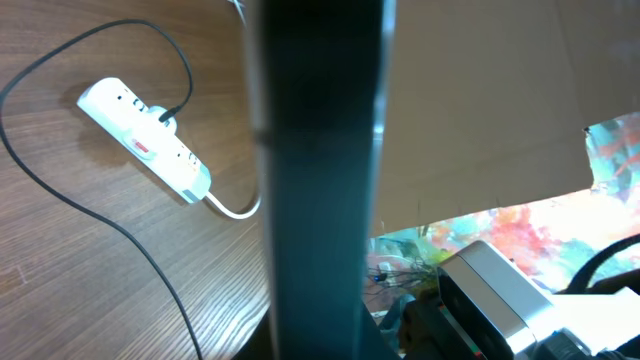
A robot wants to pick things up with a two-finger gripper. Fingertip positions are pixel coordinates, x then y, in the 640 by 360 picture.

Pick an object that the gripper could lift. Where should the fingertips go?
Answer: [[144, 99], [173, 149]]

